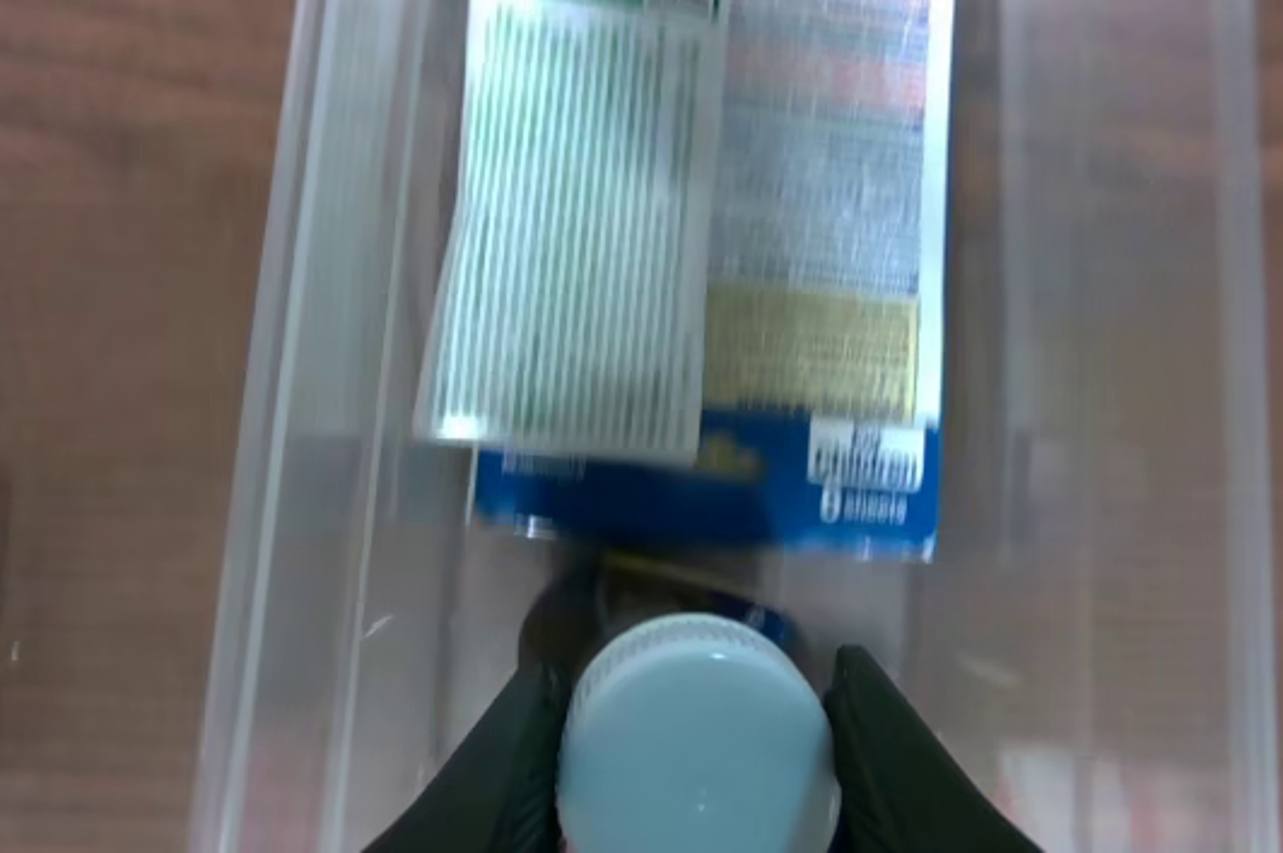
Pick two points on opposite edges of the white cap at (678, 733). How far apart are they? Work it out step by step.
Actual size ≈ 2.6 cm
Edges: (565, 733), (828, 733)
Size in pixels = 828 - 565 = 263 px
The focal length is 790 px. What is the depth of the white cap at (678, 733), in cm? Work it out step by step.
Distance from the camera = focal length * actual size / size in pixels = 790 * 2.6 / 263 = 7.8 cm
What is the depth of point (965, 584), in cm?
20.1
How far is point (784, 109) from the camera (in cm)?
17.2
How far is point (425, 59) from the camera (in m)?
0.199
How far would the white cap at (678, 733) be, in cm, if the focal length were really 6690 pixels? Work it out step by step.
Distance from the camera = focal length * actual size / size in pixels = 6690 * 2.6 / 263 = 66.1 cm
